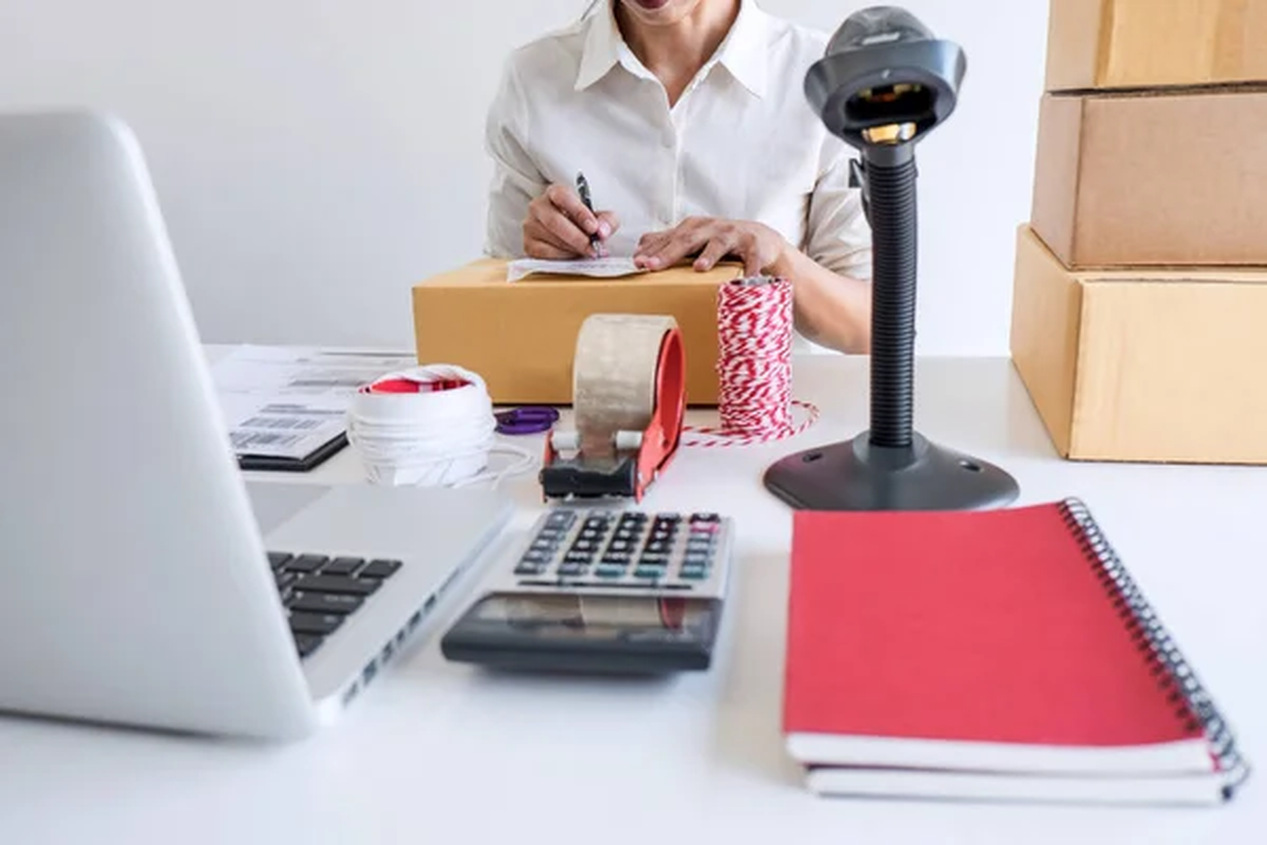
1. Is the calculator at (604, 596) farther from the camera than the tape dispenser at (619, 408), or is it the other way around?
the tape dispenser
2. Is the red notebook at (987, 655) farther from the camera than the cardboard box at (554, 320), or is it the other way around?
the cardboard box
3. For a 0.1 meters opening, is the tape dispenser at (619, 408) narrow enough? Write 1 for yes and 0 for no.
1
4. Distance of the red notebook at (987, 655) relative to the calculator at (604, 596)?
158 millimeters
